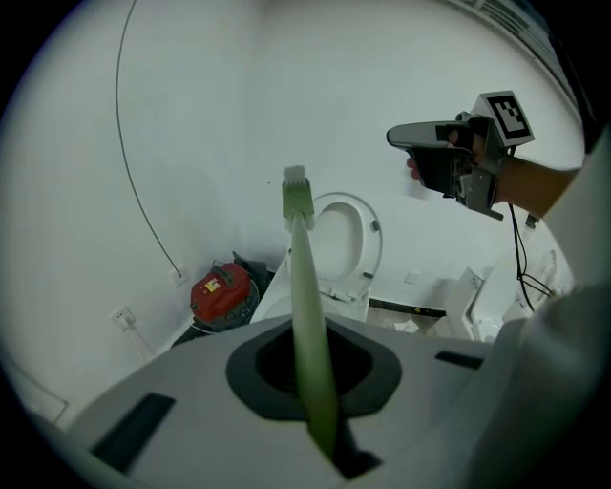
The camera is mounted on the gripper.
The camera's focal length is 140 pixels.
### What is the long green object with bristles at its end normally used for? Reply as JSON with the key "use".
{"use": "scrubbing and cleaning surfaces"}

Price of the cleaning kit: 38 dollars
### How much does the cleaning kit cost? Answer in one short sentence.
The cleaning kit costs 38 dollars.

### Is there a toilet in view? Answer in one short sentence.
Yes, there is a toilet in view.

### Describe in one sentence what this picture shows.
A fisheye wrist-camera view shows a green-handled brush held up in front of a white toilet, with a red and black machine on the floor to the left and another hand-held gripper on the right.

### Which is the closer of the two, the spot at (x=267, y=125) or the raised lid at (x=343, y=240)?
the raised lid at (x=343, y=240)

